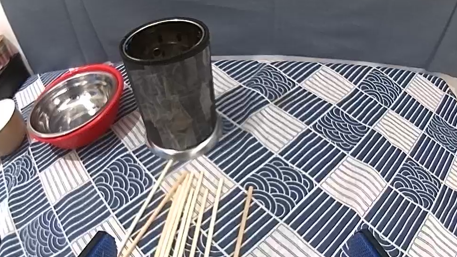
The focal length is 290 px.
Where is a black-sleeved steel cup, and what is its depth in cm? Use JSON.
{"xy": [176, 120], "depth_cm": 35.1}
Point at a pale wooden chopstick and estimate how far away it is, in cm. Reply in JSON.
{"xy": [249, 197], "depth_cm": 35.9}
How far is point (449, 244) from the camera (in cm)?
29.3
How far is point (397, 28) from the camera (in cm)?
44.8
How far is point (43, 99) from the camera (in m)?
0.435
